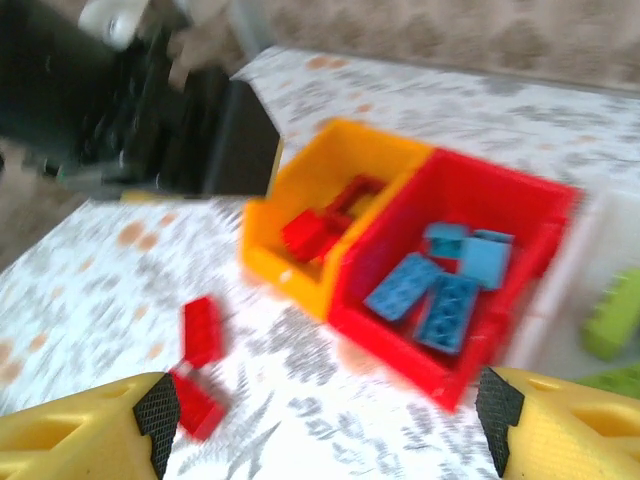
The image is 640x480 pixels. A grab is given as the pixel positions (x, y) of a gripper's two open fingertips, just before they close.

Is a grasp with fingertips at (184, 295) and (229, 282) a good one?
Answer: No

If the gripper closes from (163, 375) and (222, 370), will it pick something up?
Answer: No

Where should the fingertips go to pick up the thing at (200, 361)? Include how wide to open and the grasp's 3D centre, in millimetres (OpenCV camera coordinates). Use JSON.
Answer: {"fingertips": [[178, 340], [236, 329]], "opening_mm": 63, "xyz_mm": [-114, 93, 382]}

